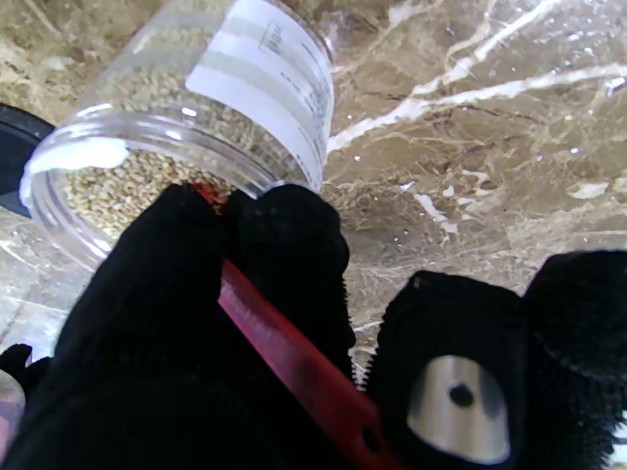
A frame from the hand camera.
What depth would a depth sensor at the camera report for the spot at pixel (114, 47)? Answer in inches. 6.5 inches
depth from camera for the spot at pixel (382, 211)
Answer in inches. 9.1 inches
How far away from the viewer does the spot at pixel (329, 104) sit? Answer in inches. 6.1 inches
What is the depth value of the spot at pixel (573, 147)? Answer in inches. 7.2 inches
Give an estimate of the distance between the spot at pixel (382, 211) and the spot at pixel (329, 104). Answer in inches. 3.6 inches
